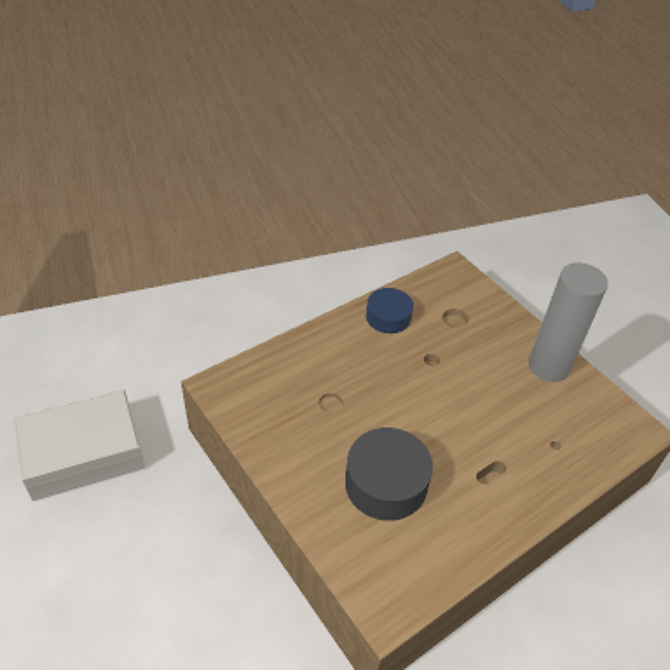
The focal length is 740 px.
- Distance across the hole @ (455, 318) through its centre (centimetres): 1.6
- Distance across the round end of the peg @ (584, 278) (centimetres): 2.4
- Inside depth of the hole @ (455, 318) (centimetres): 0.6
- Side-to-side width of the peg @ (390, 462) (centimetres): 4.2
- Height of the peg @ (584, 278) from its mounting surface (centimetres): 7.0
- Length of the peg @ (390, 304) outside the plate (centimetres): 1.1
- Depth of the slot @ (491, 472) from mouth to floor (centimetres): 1.0
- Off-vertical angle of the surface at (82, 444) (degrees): 90
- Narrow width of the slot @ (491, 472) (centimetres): 0.8
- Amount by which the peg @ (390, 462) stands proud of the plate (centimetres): 1.9
